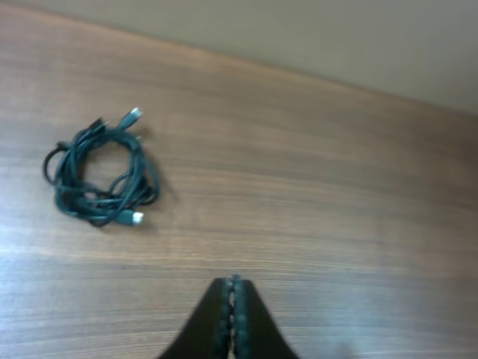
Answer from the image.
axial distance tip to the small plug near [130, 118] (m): 0.371
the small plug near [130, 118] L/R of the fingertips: left
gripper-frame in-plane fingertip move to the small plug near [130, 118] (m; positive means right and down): -0.148, 0.048
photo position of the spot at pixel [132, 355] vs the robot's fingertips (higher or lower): lower
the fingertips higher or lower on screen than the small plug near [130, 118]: lower
